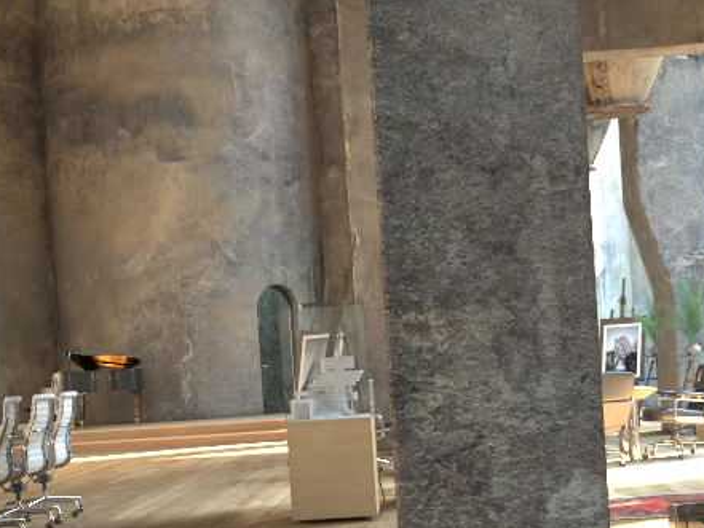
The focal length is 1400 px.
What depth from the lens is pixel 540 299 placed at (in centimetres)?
295

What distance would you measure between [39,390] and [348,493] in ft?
55.5

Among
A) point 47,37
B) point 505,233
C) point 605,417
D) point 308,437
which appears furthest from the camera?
point 47,37

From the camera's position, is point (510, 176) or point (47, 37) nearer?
point (510, 176)

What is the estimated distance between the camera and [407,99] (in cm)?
299

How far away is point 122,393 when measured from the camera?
80.1 ft

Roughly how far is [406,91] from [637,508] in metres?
6.85

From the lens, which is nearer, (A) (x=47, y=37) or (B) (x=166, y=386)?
(B) (x=166, y=386)

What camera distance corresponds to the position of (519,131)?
2977mm

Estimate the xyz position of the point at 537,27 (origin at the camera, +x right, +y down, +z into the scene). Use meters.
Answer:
(0.39, -0.49, 2.99)

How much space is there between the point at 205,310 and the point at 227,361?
962 millimetres

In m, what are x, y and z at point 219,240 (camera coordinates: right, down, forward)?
(-2.29, -0.40, 24.47)

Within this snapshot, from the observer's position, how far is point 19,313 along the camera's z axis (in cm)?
2543

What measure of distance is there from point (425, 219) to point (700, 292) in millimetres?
14529

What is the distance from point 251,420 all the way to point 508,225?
19.5 meters

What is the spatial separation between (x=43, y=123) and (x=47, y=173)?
3.00ft

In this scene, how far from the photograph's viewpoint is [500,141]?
2.98m

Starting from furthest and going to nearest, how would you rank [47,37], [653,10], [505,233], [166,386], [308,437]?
[47,37] → [166,386] → [653,10] → [308,437] → [505,233]

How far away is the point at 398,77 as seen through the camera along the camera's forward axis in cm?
300

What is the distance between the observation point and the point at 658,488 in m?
10.6

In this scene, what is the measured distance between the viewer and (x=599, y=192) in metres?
24.8

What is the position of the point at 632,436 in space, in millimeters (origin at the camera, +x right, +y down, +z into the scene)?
(2676, 1641, 13242)

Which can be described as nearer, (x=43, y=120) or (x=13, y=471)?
(x=13, y=471)
